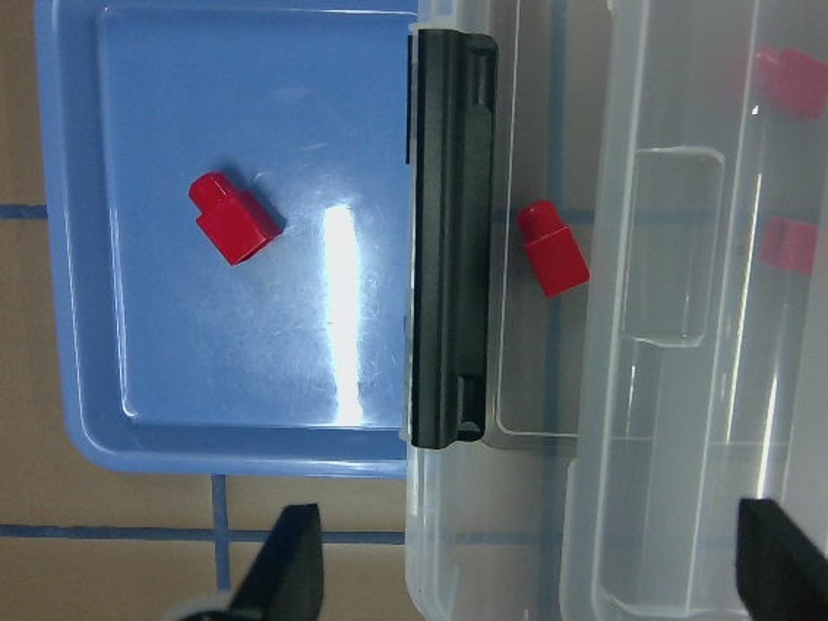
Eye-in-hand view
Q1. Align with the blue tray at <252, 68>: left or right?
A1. left

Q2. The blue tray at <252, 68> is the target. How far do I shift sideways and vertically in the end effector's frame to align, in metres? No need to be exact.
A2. left by 0.16, then up by 0.16

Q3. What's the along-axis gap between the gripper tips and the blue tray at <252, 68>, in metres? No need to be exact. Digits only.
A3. 0.30

